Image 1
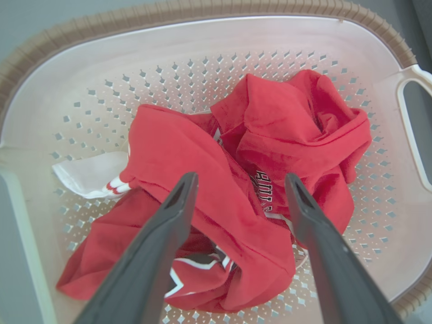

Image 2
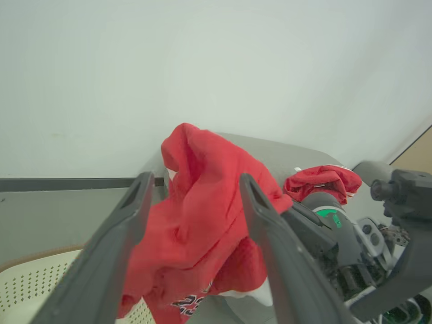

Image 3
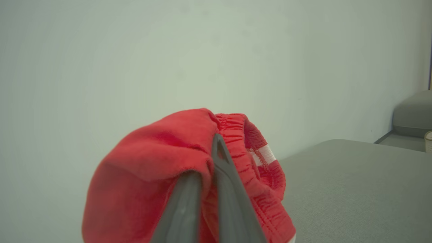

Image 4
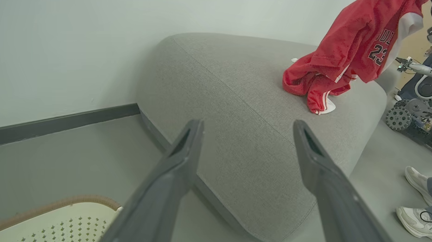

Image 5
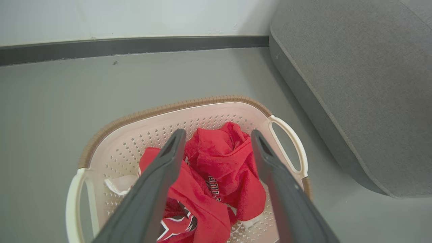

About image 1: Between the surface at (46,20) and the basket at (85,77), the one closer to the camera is the basket at (85,77).
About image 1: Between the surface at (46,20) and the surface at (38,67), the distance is 20cm.
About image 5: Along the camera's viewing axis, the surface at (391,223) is 47cm out.
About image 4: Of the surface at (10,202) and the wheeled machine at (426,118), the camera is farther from the wheeled machine at (426,118).
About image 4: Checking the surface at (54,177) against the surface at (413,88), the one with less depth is the surface at (54,177).
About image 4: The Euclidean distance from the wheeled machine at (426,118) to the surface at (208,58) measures 177cm.
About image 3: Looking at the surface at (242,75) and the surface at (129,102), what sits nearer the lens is the surface at (129,102).
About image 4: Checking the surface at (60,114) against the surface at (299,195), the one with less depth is the surface at (299,195).
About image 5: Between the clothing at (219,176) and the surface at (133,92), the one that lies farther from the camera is the surface at (133,92).
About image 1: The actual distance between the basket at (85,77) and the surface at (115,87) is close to 3cm.
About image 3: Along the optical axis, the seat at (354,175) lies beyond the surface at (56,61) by 9cm.
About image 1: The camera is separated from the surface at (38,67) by 14cm.
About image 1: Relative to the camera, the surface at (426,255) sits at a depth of 14cm.
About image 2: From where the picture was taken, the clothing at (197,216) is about 15cm away.
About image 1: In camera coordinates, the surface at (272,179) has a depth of 19cm.
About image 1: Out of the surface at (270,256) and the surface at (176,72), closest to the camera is the surface at (270,256).
